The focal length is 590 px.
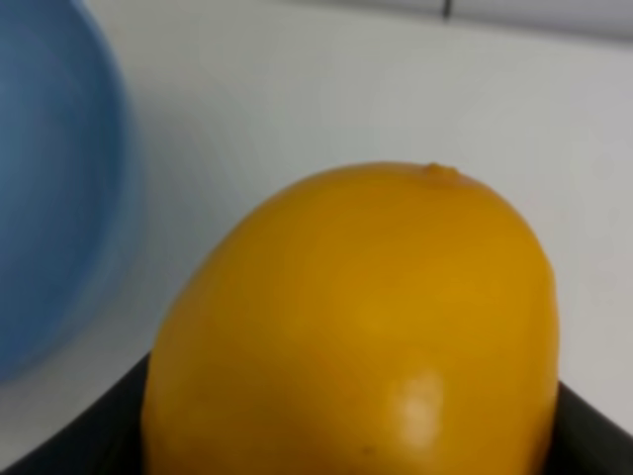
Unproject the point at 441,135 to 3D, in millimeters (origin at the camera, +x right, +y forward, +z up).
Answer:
(70, 328, 58)

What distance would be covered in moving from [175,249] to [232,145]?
6.7 centimetres

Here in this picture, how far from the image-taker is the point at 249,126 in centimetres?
33.9

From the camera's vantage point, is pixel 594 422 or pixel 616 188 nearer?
pixel 594 422

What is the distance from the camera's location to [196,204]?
0.33 metres

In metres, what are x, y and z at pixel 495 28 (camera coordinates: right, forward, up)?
(0.102, 0.341, 0.121)

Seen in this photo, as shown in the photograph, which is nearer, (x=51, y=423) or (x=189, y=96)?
(x=51, y=423)

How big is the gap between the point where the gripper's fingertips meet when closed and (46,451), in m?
0.06

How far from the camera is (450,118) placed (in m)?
0.33

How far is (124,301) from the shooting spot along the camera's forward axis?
1.030ft

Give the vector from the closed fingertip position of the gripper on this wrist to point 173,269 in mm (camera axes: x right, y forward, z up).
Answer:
(-80, 201, 16)

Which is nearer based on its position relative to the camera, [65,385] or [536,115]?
[65,385]

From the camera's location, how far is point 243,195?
1.077ft

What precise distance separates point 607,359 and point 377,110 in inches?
6.87

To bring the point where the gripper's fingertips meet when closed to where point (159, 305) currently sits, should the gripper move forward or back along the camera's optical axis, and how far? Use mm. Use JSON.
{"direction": "forward", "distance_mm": 196}

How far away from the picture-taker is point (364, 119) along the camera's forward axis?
1.096ft

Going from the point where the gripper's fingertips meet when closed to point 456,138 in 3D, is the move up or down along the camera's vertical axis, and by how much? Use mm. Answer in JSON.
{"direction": "up", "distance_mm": 87}

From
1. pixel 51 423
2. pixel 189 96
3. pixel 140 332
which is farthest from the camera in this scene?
pixel 189 96

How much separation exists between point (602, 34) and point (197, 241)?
9.96 inches

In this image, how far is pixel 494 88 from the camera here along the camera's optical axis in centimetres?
33.2

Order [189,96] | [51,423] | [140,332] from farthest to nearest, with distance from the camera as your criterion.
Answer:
[189,96]
[140,332]
[51,423]

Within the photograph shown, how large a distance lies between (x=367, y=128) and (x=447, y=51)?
6.4cm

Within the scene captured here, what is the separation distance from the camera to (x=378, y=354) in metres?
0.08

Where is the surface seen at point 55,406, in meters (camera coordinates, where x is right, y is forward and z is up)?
(-0.039, 0.091, -0.025)

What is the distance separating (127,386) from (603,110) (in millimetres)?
302

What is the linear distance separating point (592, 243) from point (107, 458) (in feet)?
0.90

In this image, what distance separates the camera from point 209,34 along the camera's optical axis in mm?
355
